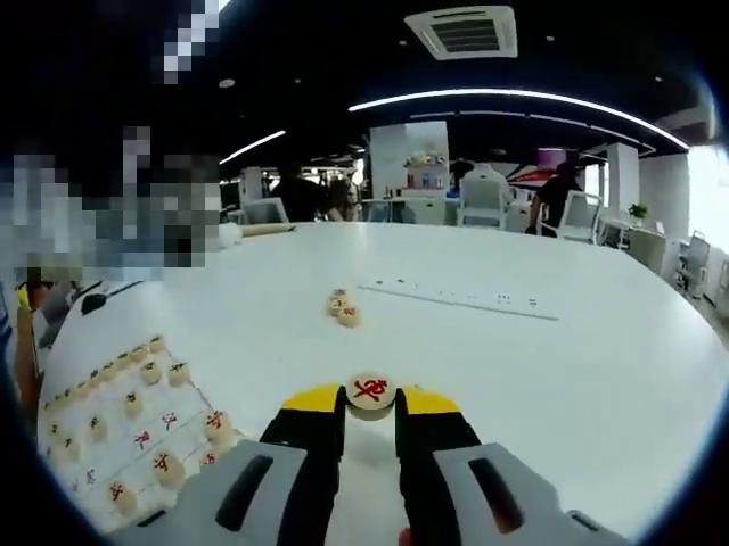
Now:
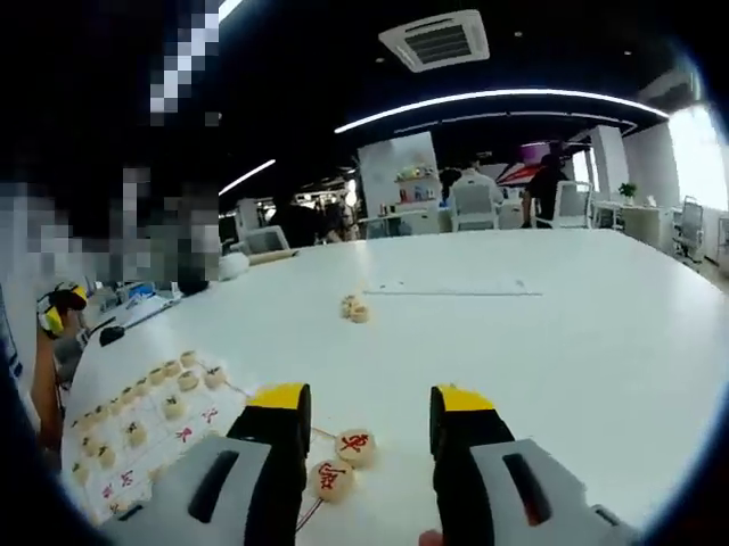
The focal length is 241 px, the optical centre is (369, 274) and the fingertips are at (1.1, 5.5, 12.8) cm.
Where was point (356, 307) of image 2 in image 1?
[346, 306]
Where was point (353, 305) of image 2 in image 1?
[343, 303]
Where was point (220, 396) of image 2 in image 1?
[181, 399]
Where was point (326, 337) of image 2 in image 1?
[307, 338]
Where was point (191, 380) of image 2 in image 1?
[154, 374]
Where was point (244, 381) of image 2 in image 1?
[207, 384]
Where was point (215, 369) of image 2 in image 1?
[180, 364]
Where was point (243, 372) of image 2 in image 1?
[209, 372]
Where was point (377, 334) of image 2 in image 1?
[367, 346]
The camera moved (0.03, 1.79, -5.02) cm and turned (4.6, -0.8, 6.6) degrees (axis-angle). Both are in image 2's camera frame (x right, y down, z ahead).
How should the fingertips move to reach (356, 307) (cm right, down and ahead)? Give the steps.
Same point in image 1: (346, 306)
Lens distortion: small
Corrected for the turn = (346, 306) rotated by (-4.6, 0.8, -6.6) degrees = (354, 328)
Parallax in y = 328 - 307 = 21 px
Pixels from centre = 328 - 274 = 54 px
Depth = (focal length * move down - pixels from centre * move ahead) / parallax = (241 * 1.79 - 54 * (-5.02)) / 21 = (431.39 - (-271.08)) / 21 = 702.47 / 21 = 33.5 cm
Right of the camera = (x - centre x) * depth / focal length = (356 - 369) * 33.5 / 241 = -1.8 cm
Down from the camera = (y - centre y) * depth / focal length = (307 - 274) * 33.5 / 241 = 4.6 cm
Offset = (right, down, depth) - fingertips = (-1.8, 4.6, 33.5) - (1.1, 5.5, 12.8) = (-2.9, -0.9, 20.7) cm
Between the fingers? no
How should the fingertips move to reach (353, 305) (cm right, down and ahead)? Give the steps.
Same point in image 1: (343, 303)
Lens distortion: small
Corrected for the turn = (343, 303) rotated by (-4.6, 0.8, -6.6) degrees = (351, 325)
Parallax in y = 325 - 305 = 20 px
Pixels from centre = 325 - 274 = 51 px
Depth = (focal length * move down - pixels from centre * move ahead) / parallax = (241 * 1.79 - 51 * (-5.02)) / 20 = (431.39 - (-256.02)) / 20 = 687.41 / 20 = 34.4 cm
Right of the camera = (x - centre x) * depth / focal length = (353 - 369) * 34.4 / 241 = -2.3 cm
Down from the camera = (y - centre y) * depth / focal length = (305 - 274) * 34.4 / 241 = 4.4 cm
Offset = (right, down, depth) - fingertips = (-2.3, 4.4, 34.4) - (1.1, 5.5, 12.8) = (-3.4, -1.1, 21.6) cm
Between the fingers? no
